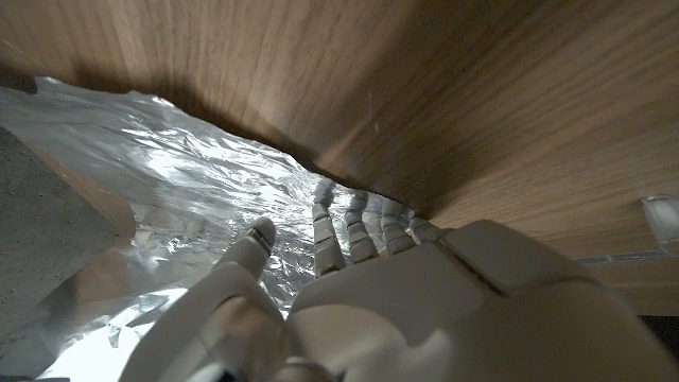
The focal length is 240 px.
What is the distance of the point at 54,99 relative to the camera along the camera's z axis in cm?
15.3

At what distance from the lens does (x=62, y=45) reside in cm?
14.1

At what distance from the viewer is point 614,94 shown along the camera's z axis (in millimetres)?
96
